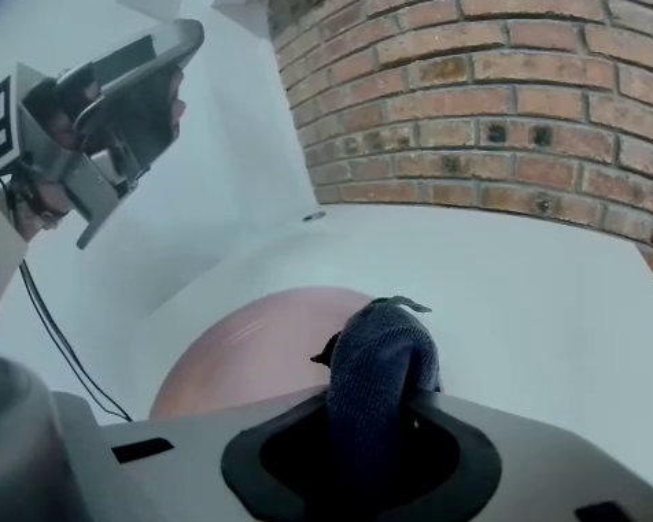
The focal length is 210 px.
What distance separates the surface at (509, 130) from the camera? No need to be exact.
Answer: Approx. 0.25 meters
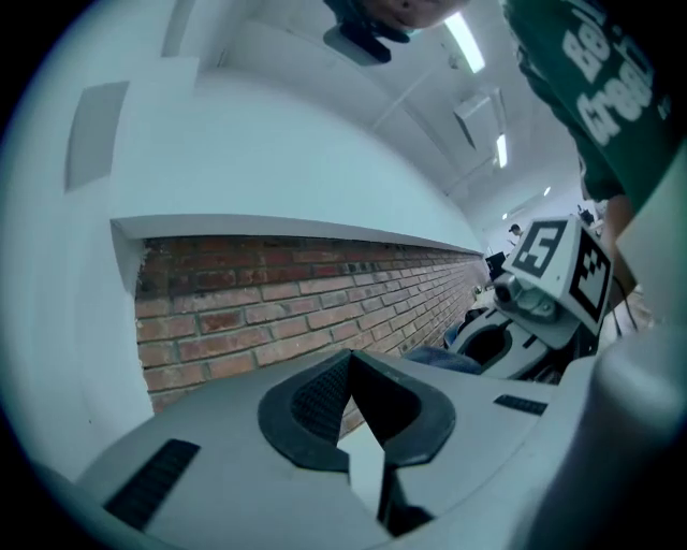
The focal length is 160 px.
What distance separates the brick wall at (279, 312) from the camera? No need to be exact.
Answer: Approx. 0.46 meters
